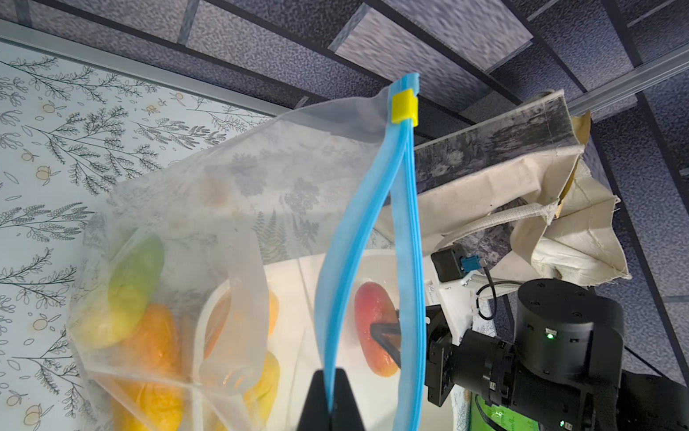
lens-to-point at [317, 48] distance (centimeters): 43
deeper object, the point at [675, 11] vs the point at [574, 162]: point at [675, 11]
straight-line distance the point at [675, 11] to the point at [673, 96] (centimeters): 17
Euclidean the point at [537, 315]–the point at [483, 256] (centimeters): 35
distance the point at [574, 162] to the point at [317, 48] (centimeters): 36
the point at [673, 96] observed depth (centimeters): 60
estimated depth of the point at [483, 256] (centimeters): 59
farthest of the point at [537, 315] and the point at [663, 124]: point at [663, 124]
